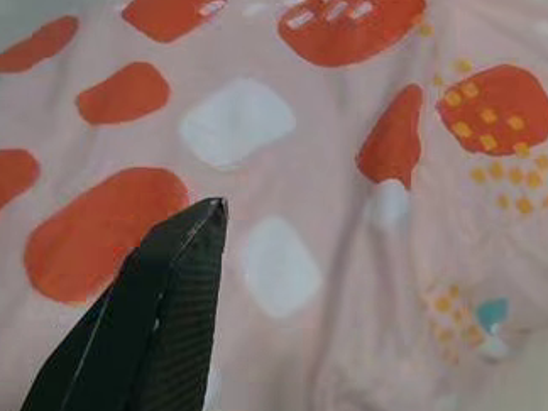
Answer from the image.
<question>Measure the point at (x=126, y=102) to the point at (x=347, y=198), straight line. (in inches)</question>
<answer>5.0</answer>
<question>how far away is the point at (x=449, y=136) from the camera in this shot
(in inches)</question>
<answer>14.2</answer>
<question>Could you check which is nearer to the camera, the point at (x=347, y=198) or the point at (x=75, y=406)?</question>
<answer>point at (x=75, y=406)</answer>
